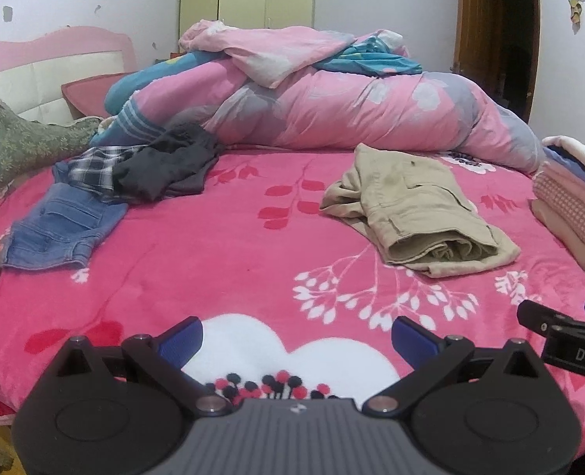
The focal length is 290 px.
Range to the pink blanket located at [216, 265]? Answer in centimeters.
The pink blanket located at [216, 265] lies at roughly 34.0 centimeters from the camera.
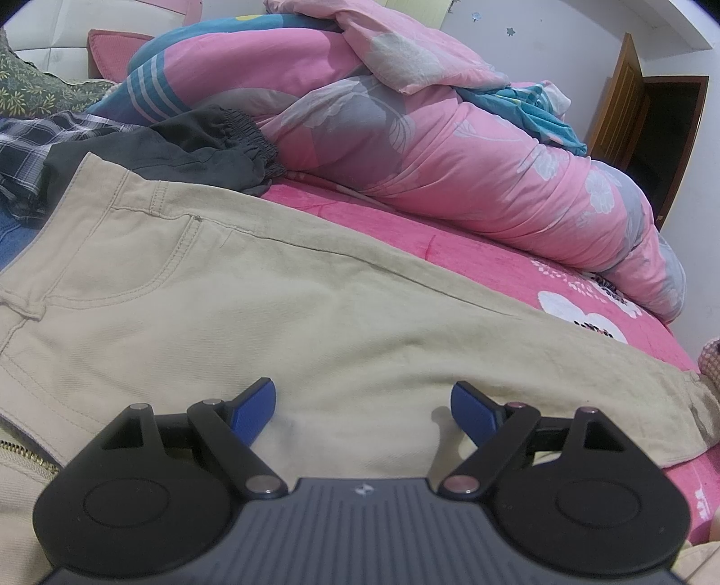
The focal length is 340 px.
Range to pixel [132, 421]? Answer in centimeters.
Pixel [132, 421] lies at roughly 7.6 centimeters from the camera.
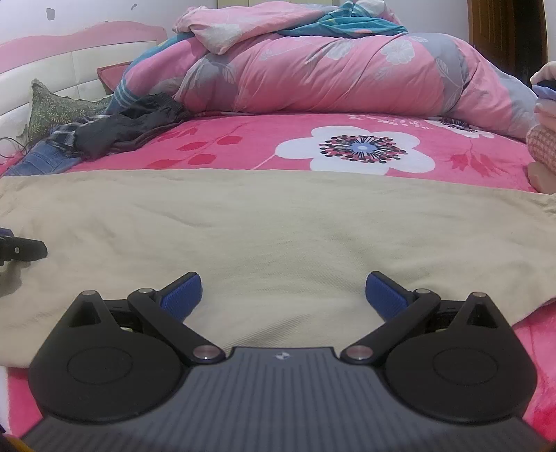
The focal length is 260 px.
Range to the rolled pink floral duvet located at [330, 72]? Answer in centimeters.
The rolled pink floral duvet located at [330, 72] lies at roughly 53.7 centimeters from the camera.
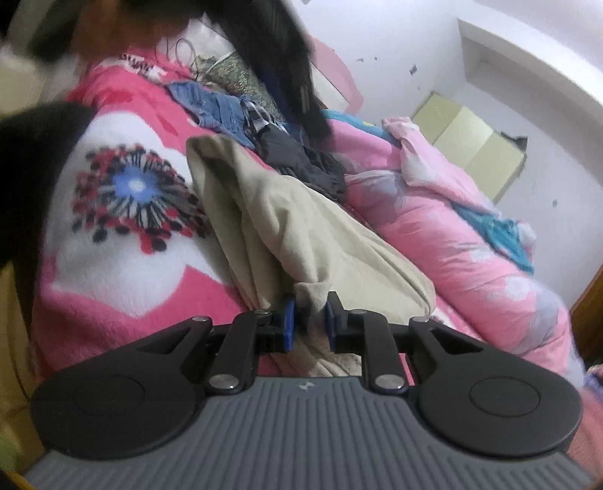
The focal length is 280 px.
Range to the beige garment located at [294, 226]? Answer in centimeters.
The beige garment located at [294, 226] lies at roughly 15.4 centimeters from the camera.
